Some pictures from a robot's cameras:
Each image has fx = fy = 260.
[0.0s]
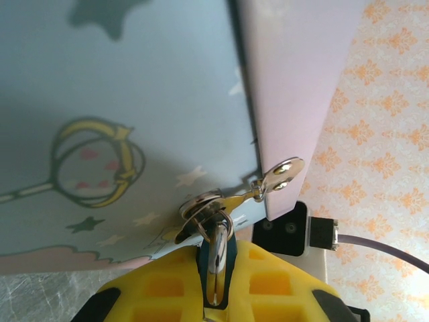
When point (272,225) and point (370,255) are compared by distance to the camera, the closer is point (272,225).
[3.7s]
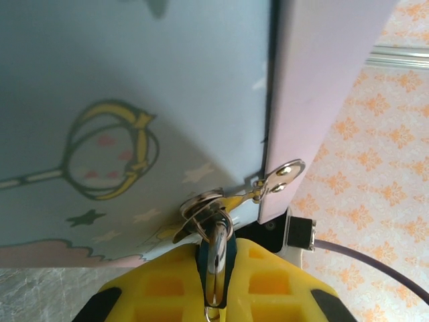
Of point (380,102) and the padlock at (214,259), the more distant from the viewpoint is point (380,102).
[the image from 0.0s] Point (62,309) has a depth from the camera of 17.3 centimeters.
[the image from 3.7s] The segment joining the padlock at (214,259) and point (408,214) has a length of 71.9 centimeters.
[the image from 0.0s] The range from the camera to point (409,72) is 59.1 centimeters.
